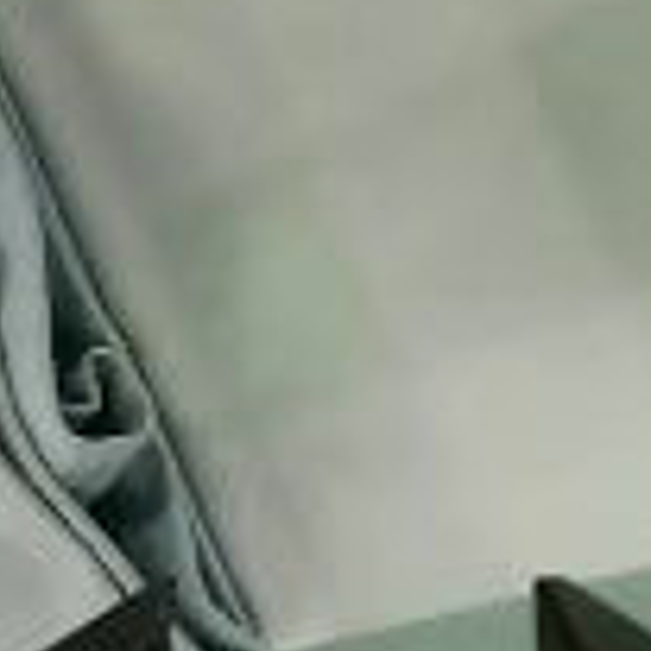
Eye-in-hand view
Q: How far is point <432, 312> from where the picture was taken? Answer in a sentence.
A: The z-distance from the camera to point <432, 312> is 254 mm.
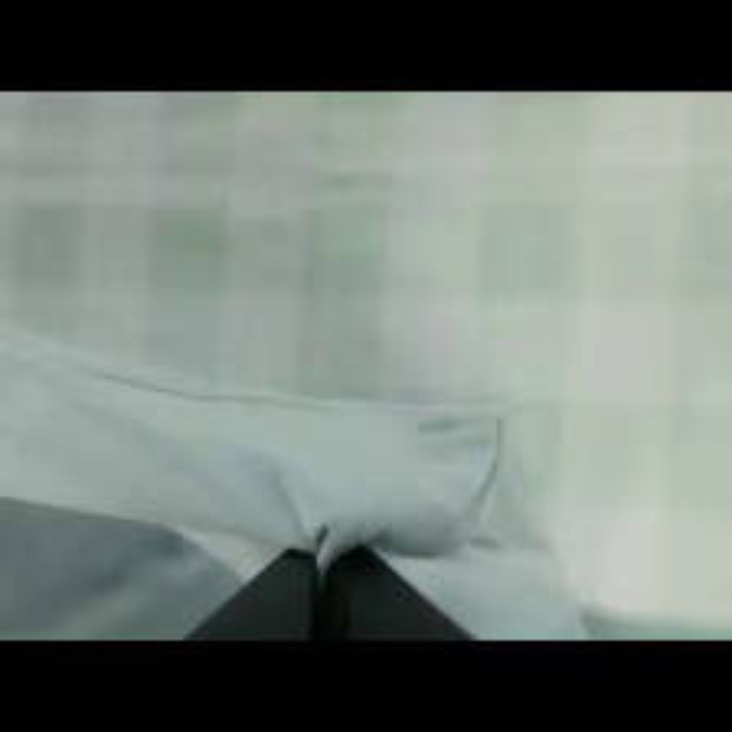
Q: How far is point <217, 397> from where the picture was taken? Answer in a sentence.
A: The z-distance from the camera to point <217, 397> is 361 mm.
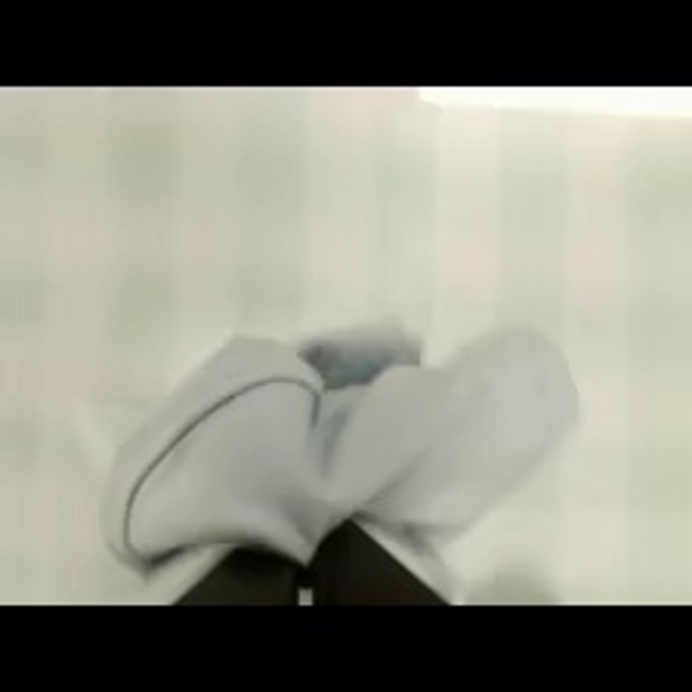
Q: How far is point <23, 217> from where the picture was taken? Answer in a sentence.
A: The z-distance from the camera to point <23, 217> is 432 mm.
